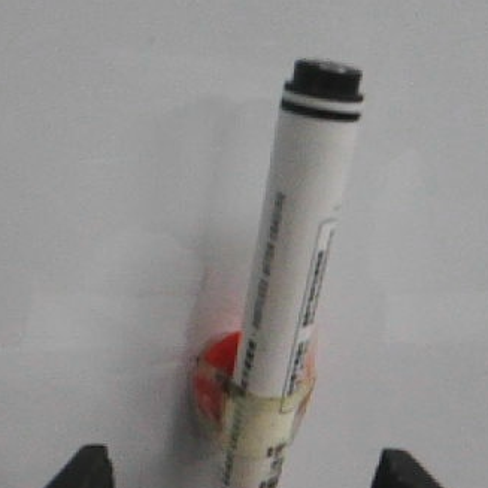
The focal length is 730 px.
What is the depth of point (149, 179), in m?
0.162
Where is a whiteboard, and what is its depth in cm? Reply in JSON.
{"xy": [23, 148], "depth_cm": 15.3}
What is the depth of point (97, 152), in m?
0.157
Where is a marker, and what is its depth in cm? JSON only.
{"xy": [321, 106], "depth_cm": 13.3}
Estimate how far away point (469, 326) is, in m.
0.198
